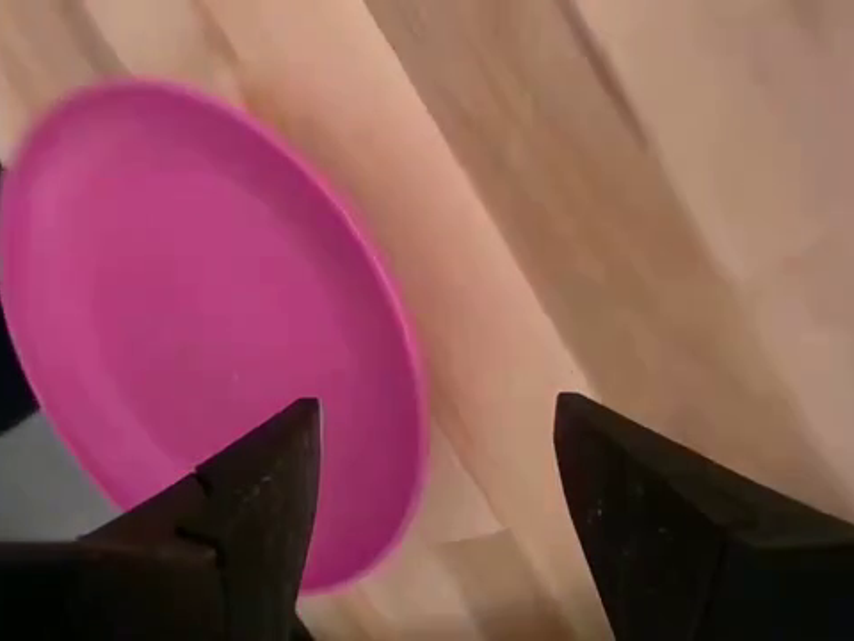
Query: How far from the camera would you say the magenta plate at x=196, y=339 is in mm?
Result: ~215 millimetres
Query: In this wrist-cam shot, is the magenta plate at x=196, y=339 on the left or the right side of the fingers?
Result: left
